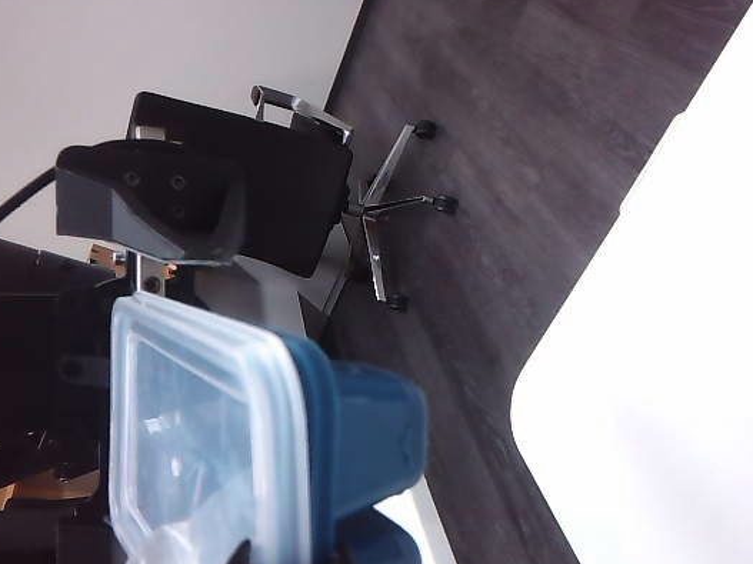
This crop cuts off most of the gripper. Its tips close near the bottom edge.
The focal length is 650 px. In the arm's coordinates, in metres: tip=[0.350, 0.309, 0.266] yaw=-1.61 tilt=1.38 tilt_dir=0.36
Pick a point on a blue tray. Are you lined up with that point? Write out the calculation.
Blue tray: pixel (366, 439)
Where the gripper would land if lowered straight down: (299, 554)
Offset right in the image ~ -0.010 m, after correcting for the viewing angle (in raw pixels, the point is right of the landing spot)
Offset up in the image ~ 0.025 m
Image right, in the arm's axes = (cos(yaw), sin(yaw)) = (cos(-1.61), sin(-1.61)) = (-0.039, -0.999)
Image up, in the arm's axes = (-sin(yaw), cos(yaw)) = (0.999, -0.039)
Move = offset right * image right + offset up * image up = -0.010 * (-0.039, -0.999) + 0.025 * (0.999, -0.039) = (0.025, 0.009) m
Goal = tip + move = (0.350, 0.309) + (0.025, 0.009) = (0.375, 0.318) m
Distance to move = sqrt(0.025**2 + 0.009**2) = 0.027 m
Lined up (within 0.02 m)? 0.027 >= 0.02, so no
